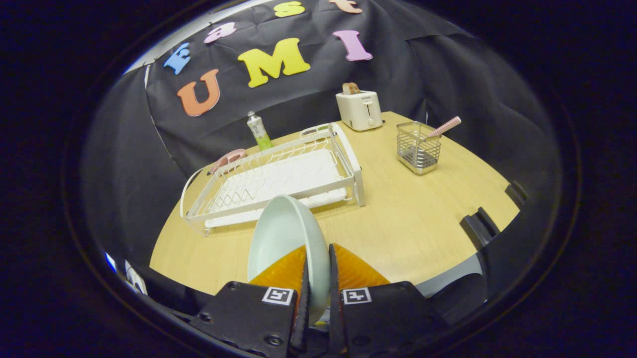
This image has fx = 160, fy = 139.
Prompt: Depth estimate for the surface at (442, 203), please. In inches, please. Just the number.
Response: 9.3

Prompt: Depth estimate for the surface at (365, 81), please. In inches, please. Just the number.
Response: 27.5

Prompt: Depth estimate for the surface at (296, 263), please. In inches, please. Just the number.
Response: 4.2

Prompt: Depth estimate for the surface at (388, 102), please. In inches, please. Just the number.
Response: 30.8

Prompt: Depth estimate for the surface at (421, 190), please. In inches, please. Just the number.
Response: 11.0

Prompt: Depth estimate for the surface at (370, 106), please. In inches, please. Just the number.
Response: 19.3

